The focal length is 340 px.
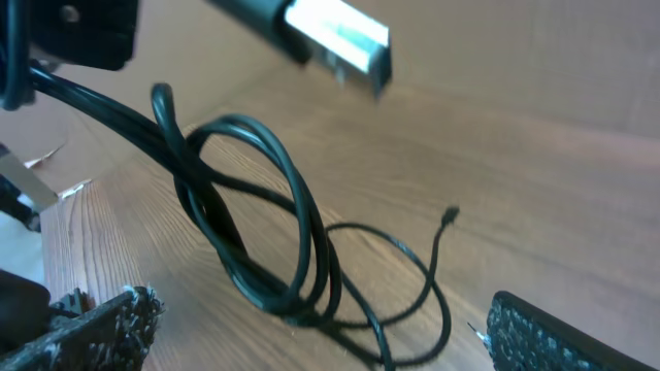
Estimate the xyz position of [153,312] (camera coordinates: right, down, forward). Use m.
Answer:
(-0.047, 0.035, 0.091)

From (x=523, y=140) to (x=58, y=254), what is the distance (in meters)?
0.87

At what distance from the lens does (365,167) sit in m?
0.59

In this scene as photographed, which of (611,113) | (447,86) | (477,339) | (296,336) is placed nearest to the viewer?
(477,339)

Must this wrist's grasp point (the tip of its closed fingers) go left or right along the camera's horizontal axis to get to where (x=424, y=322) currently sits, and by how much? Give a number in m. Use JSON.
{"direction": "right", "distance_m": 0.106}

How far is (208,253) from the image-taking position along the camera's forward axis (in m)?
0.53

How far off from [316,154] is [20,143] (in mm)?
667

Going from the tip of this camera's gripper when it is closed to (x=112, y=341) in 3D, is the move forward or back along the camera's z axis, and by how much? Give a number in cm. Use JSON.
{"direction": "back", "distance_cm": 2.1}

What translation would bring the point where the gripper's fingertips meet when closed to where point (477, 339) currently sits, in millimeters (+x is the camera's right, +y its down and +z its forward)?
(153, 123, 242)

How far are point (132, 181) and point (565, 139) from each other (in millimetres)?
868

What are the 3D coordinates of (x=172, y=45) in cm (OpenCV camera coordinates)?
(-39.4, -35.2, 85.0)

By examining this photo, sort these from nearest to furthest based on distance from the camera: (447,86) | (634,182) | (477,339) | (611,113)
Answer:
(477,339), (634,182), (611,113), (447,86)

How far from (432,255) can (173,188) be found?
0.55m

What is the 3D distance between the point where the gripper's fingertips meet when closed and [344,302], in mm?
333

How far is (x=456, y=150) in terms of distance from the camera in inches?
22.09

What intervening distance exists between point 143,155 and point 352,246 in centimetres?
67.1

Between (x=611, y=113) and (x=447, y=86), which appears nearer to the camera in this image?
(x=611, y=113)

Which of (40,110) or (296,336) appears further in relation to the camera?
(40,110)

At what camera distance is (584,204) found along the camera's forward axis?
1.379ft

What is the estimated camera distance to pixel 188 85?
2.974 ft

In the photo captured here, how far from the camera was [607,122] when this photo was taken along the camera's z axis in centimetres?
50.3

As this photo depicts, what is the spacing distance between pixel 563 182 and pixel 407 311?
0.931 feet

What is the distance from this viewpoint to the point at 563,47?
49.3 centimetres

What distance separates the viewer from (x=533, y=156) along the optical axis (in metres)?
0.50

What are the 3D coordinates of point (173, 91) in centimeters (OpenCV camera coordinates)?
(-40.8, -24.6, 88.9)

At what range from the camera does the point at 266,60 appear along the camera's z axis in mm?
1021

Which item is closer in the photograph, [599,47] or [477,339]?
[477,339]
